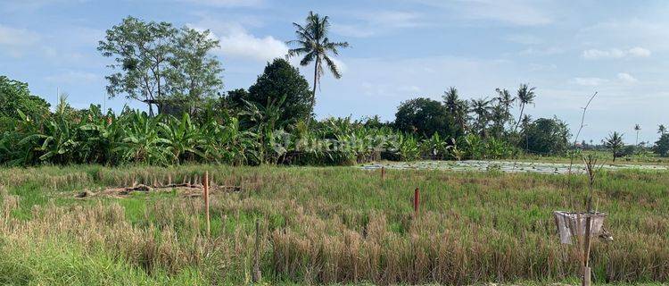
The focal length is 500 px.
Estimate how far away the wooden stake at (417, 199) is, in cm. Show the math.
Edges: (416, 187), (416, 214)
Real size ≈ 39.2 cm
Apparent size = 214 - 187 = 27 px
Depth = focal length * real size / apparent size = 500 * 39.2 / 27 = 725.9 cm
